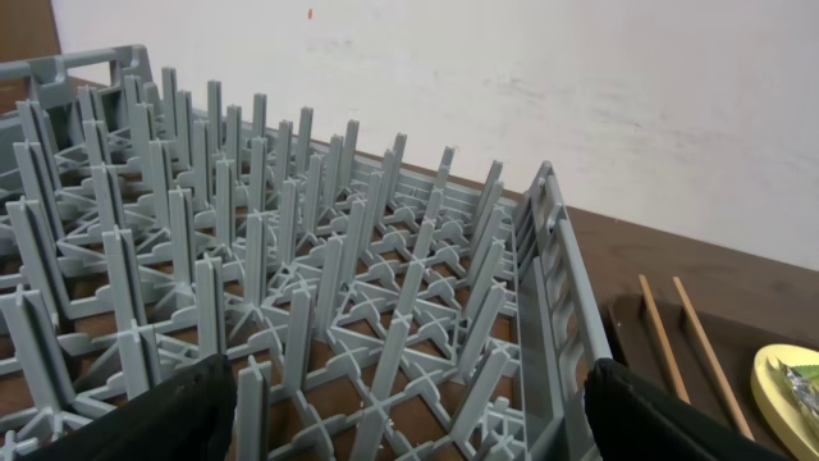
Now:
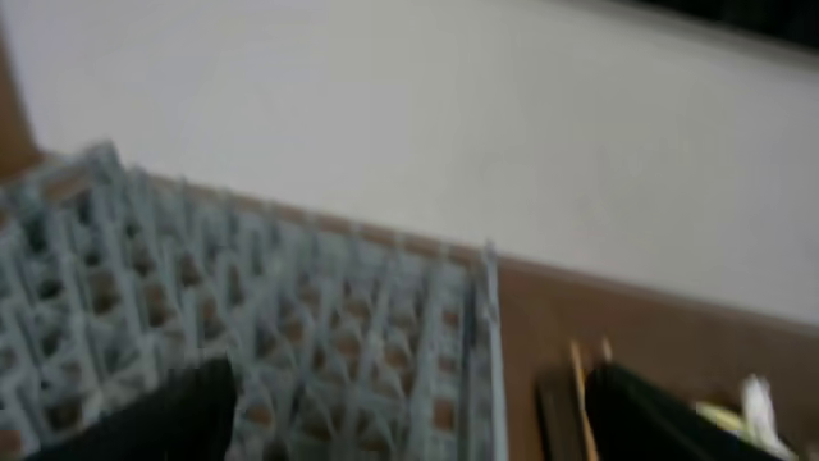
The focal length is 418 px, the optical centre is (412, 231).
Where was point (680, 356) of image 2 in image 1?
[760, 303]
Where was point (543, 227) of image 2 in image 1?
[598, 165]
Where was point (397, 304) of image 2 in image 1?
[445, 224]
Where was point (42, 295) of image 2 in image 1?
[63, 182]
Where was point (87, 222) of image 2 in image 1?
[114, 125]
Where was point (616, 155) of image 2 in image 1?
[686, 78]
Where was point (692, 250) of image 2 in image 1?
[767, 194]
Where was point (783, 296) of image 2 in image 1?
out of view
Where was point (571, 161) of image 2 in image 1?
[634, 86]
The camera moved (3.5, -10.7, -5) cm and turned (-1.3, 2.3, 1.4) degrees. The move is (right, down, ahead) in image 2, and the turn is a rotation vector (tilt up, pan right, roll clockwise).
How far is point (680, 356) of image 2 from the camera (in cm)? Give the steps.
Same point in image 1: (760, 303)
Lens distortion: small
Corrected for the turn = (760, 303) rotated by (1.3, -2.3, -1.4) degrees = (733, 283)
Disparity in y = 283 − 356 = -73 px
Pixels from centre = 283 − 231 = 52 px
Depth = (focal length × move down − pixels from centre × move ahead) ÷ disparity = (418 × (-10.7) − 52 × (-5)) ÷ (-73) = (-4472.6 − (-260)) ÷ (-73) = -4212.6 ÷ (-73) = 57.7 cm
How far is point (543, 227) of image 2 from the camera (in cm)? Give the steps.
Same point in image 1: (598, 165)
Lens distortion: small
Corrected for the turn = (598, 165) rotated by (1.3, -2.3, -1.4) degrees = (577, 152)
Disparity in y = 152 − 227 = -75 px
Pixels from centre = 152 − 231 = -79 px
Depth = (focal length × move down − pixels from centre × move ahead) ÷ disparity = (418 × (-10.7) − (-79) × (-5)) ÷ (-75) = (-4472.6 − 395) ÷ (-75) = -4867.6 ÷ (-75) = 64.9 cm
